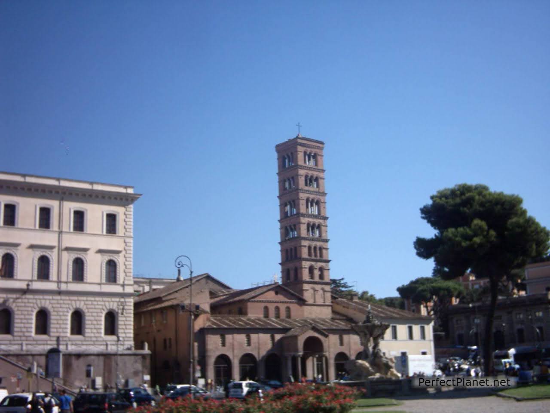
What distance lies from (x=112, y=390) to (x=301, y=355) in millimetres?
18455

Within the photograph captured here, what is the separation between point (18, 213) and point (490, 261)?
102ft

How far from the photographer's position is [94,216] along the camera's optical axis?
47.1 metres

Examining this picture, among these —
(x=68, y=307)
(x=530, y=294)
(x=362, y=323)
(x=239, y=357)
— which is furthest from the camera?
(x=530, y=294)

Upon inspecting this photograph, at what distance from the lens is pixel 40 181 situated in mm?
45188

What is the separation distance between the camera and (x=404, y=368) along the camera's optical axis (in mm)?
49312

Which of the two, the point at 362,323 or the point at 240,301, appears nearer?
the point at 362,323

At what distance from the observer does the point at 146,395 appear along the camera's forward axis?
34062 mm

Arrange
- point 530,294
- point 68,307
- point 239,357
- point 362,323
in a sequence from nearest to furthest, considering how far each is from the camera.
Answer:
point 362,323 < point 68,307 < point 239,357 < point 530,294

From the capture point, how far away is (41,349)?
140 ft

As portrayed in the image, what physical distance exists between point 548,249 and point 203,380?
25014 millimetres

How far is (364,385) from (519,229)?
46.3ft

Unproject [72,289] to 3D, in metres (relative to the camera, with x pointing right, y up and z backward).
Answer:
(-13.98, -5.71, -45.19)

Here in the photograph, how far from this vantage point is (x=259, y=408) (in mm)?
16969

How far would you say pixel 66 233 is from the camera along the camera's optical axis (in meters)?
45.8

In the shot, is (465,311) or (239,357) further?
(465,311)

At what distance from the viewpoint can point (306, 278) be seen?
71.4 metres

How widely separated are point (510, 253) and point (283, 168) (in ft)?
133

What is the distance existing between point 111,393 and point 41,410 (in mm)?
4892

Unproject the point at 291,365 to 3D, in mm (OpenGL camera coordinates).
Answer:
(1390, -13699, -56500)

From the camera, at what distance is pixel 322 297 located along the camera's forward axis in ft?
234

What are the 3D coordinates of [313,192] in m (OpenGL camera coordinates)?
(4.37, 1.56, -75.25)
